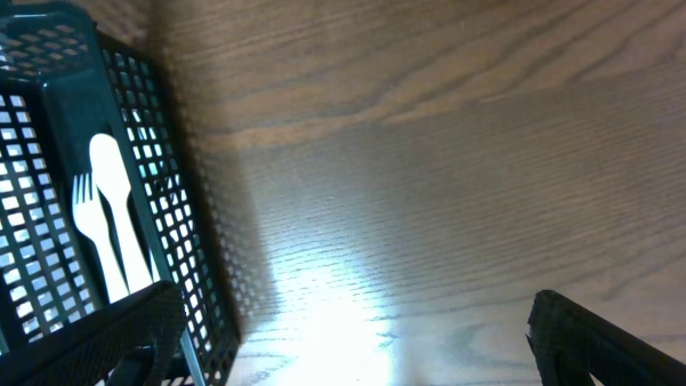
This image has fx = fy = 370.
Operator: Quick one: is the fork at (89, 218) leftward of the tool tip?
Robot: yes
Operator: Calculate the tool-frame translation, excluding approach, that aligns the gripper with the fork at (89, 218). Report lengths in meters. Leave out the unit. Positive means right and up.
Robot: -0.220, -0.085
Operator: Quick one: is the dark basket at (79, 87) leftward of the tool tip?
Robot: yes
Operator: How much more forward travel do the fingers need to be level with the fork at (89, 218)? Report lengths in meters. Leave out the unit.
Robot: 0.189
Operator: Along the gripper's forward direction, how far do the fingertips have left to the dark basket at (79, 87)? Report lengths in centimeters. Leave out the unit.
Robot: 22.5
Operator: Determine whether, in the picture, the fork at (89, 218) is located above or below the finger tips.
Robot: above
